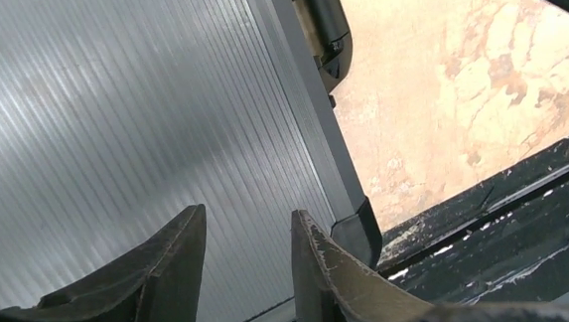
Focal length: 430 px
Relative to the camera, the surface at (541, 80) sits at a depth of 366 mm.
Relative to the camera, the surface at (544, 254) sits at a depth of 415 mm.
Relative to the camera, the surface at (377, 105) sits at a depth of 328 mm.
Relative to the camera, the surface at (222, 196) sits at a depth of 205 mm.
